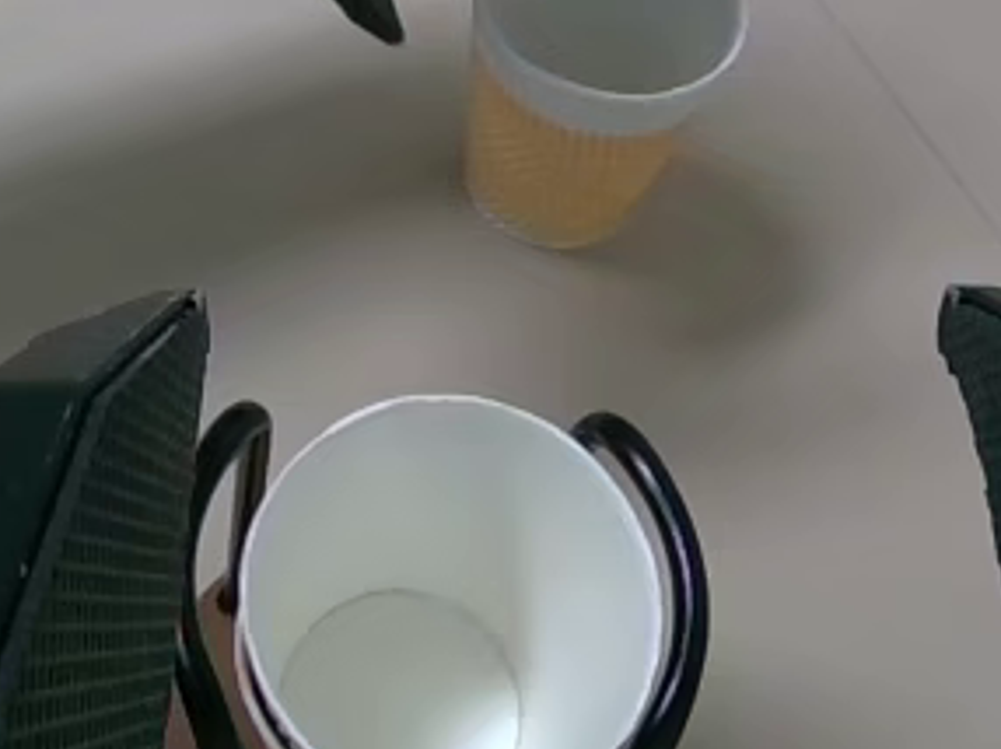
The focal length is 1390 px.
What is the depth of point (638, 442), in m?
0.24
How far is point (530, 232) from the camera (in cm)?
41.0
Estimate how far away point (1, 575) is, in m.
0.07
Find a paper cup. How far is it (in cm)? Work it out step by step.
Pixel: (561, 152)
Edge pixels: (473, 65), (722, 75)
Size in the image = sqrt((722 - 473)^2 + (75 - 65)^2) = 249 px
True size ≈ 6.3 cm
Depth = focal length * true size / size in the image = 1390 * 6.3 / 249 = 35.2 cm
